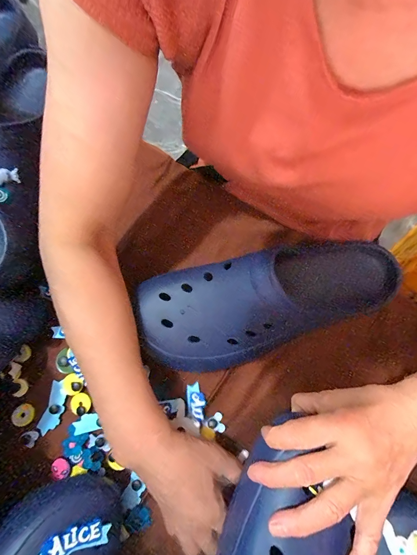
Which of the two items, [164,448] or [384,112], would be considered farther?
[164,448]

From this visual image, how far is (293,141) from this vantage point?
22.9 centimetres

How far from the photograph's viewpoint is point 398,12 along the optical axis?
153 mm

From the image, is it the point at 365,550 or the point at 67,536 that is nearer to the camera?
the point at 365,550

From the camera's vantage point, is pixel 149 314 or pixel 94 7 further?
pixel 149 314

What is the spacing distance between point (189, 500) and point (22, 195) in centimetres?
35.8

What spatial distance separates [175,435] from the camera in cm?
25.6

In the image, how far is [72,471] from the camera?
0.315 meters

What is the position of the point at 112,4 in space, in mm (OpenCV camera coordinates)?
(-51, -145, 146)

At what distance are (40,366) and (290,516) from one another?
312 millimetres

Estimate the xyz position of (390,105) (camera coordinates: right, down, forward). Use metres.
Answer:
(0.127, -0.120, 0.193)

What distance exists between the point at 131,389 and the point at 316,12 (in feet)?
0.990

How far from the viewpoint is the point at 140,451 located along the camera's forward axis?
23.5 cm

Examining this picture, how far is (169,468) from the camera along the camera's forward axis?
24.1 centimetres

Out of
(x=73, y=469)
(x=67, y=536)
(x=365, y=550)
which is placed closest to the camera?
(x=365, y=550)

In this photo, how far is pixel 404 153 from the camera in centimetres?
21.7

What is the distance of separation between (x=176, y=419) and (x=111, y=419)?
101 millimetres

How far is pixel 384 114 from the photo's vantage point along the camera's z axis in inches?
7.80

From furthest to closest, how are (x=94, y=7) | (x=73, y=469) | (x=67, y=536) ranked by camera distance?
(x=73, y=469) > (x=67, y=536) > (x=94, y=7)

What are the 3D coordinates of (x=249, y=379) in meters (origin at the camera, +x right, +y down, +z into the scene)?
(0.049, 0.122, 0.329)

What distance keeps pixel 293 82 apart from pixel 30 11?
0.467m

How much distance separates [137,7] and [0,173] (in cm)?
23.7

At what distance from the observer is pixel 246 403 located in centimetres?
32.5
